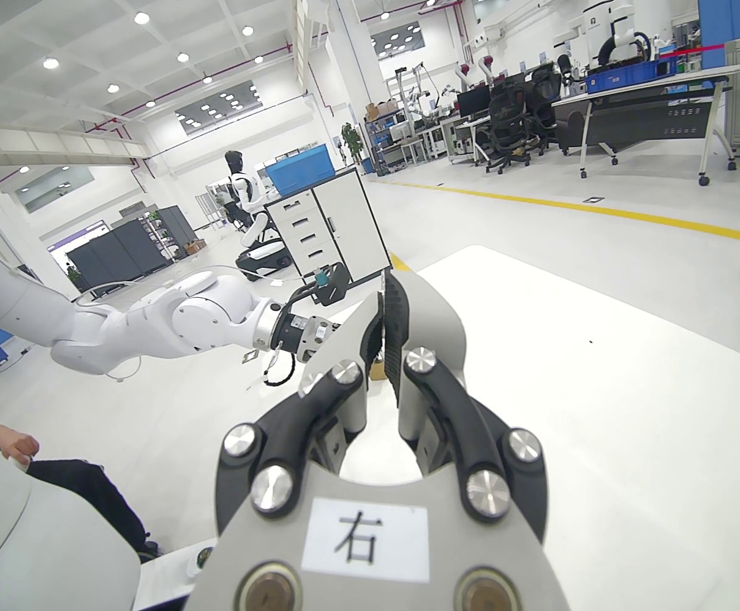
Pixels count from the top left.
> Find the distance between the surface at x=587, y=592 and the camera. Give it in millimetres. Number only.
201
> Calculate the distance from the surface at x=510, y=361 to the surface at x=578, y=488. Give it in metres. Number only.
0.171
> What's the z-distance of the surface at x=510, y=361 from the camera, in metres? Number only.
0.406
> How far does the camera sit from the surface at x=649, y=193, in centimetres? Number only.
203.3
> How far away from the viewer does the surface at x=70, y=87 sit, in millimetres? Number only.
3992
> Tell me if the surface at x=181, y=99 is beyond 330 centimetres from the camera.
Yes
